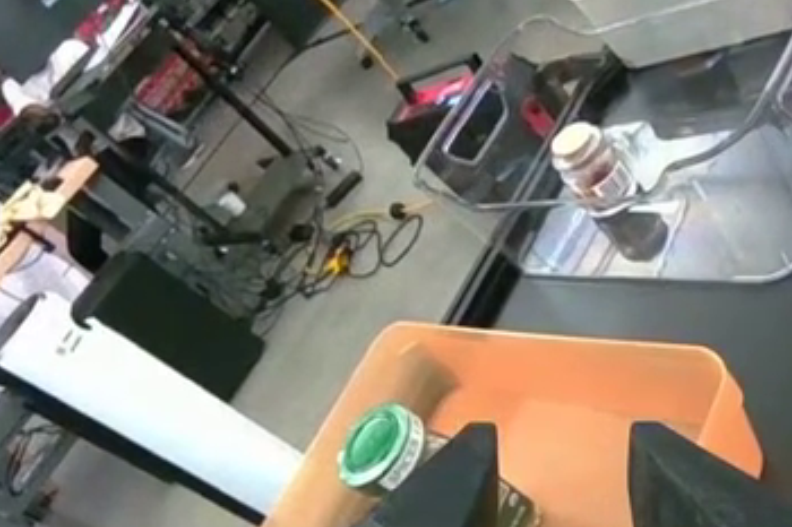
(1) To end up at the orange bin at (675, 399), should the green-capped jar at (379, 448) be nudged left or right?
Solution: right
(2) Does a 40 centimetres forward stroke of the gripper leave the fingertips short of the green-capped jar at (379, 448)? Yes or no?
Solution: No.
